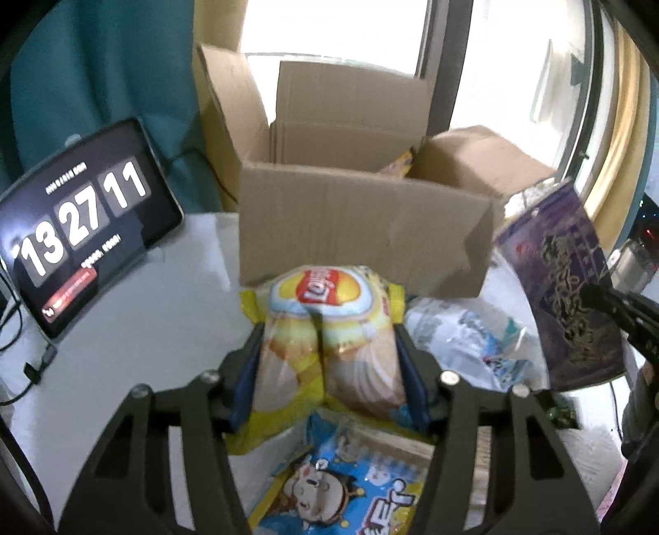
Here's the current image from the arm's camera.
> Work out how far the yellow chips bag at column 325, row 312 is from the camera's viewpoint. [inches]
It's 3.6 in away.
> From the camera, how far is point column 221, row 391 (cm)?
6.9 cm.
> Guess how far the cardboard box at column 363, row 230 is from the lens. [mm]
Looks like 204 mm.
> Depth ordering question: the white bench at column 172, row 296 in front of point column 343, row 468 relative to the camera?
No.
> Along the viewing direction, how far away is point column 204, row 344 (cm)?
It's about 19.7 cm away.
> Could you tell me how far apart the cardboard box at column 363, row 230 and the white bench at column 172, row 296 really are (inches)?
Approximately 8.0 in.
